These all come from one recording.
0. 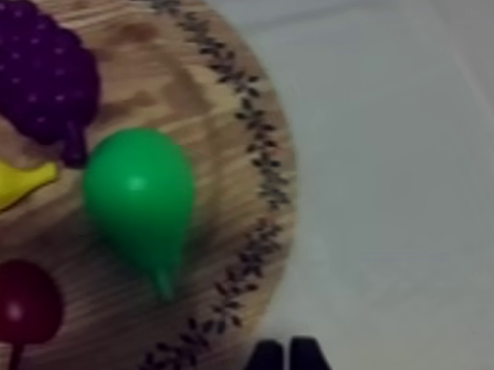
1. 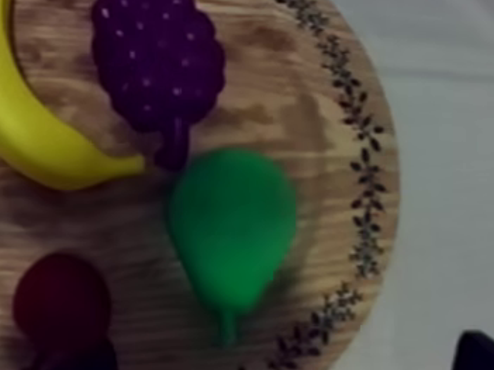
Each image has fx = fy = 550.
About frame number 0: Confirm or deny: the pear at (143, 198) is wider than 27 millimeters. yes
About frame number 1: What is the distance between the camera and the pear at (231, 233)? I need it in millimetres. 242
